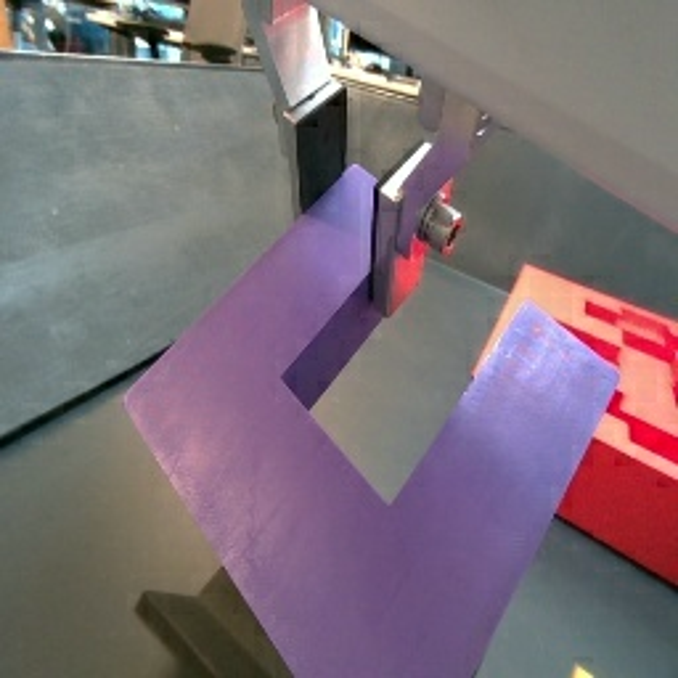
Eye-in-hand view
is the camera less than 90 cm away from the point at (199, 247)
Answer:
yes
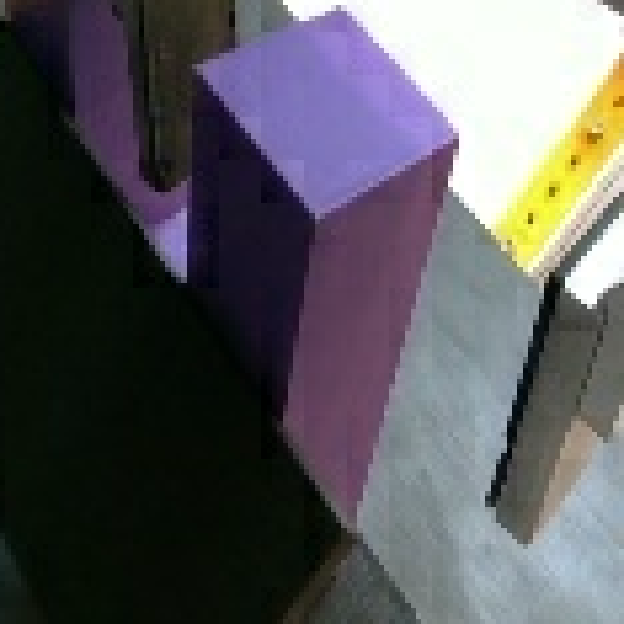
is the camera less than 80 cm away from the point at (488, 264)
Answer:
yes
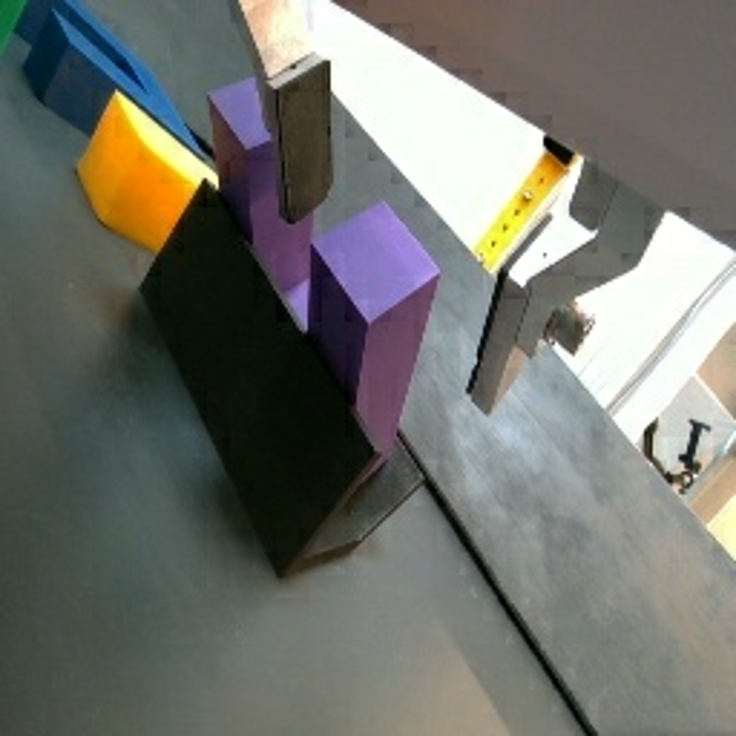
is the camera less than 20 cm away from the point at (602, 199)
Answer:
yes
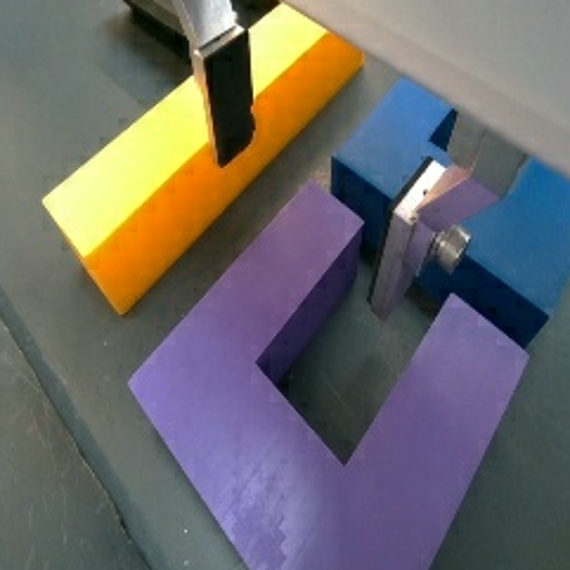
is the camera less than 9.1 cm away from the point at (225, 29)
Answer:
no
